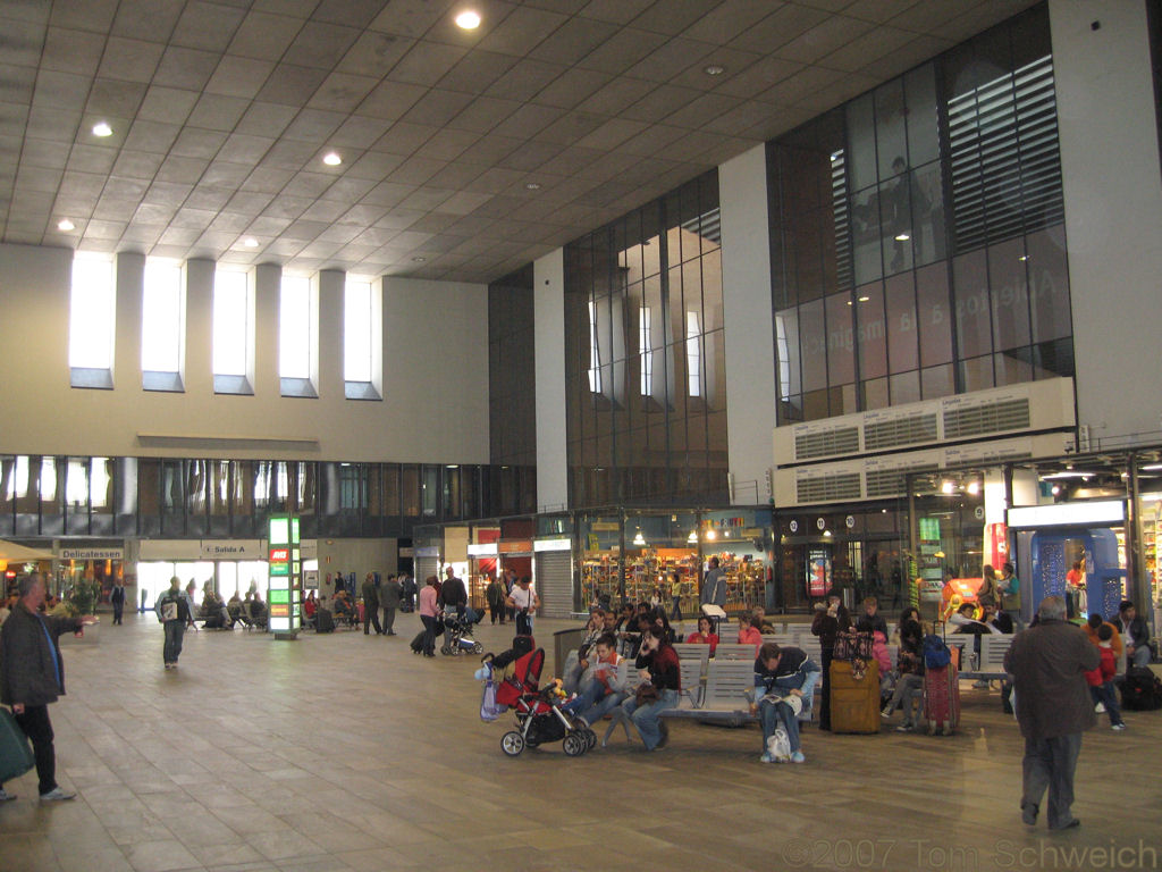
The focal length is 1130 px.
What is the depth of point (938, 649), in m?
10.766
